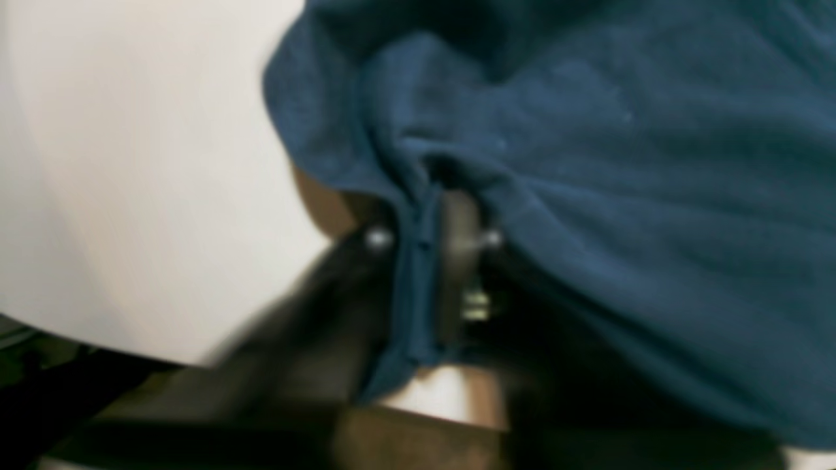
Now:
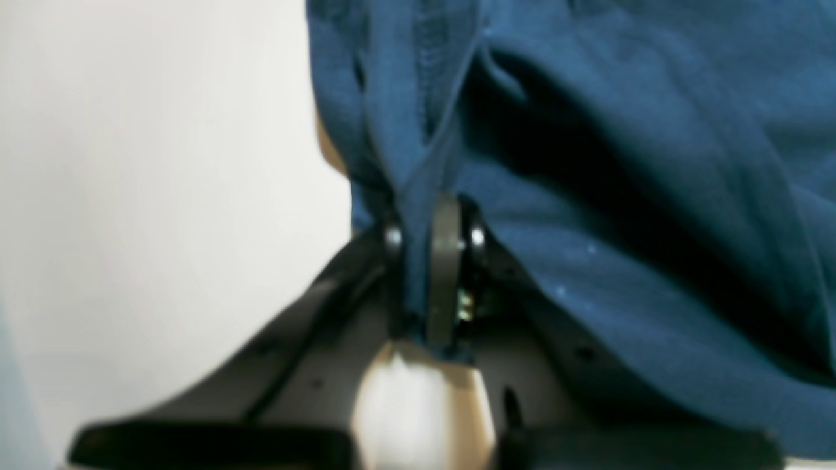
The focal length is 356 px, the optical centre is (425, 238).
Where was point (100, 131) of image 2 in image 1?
out of view
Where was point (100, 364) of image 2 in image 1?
[95, 39]
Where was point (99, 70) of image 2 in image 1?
out of view
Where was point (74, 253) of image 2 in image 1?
out of view
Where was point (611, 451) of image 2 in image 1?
on the gripper
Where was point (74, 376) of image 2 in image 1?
[72, 58]
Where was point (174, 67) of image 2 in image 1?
out of view
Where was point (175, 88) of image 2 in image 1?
out of view
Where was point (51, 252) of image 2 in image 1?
out of view
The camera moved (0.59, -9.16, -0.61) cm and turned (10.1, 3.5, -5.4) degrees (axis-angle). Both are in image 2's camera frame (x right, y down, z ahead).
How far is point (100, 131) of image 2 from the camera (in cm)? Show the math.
In image 1: out of view, so can't triangulate
Estimated depth ≈ 11.6 cm
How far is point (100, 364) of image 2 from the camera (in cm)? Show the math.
In image 1: (95, 39)
Lens distortion: small
With the camera's turn undone = (95, 39) rotated by (-10.1, -3.5, 5.4) degrees = (101, 77)
Parallax in y = 77 - 364 = -287 px
Pixels from centre = 77 - 238 = -161 px
Depth = (focal length * move down - pixels from centre * move ahead) / parallax = (356 * (-9.16) - (-161) * (-0.61)) / (-287) = (-3260.96 - 98.21) / (-287) = -3359.17 / (-287) = 11.7 cm
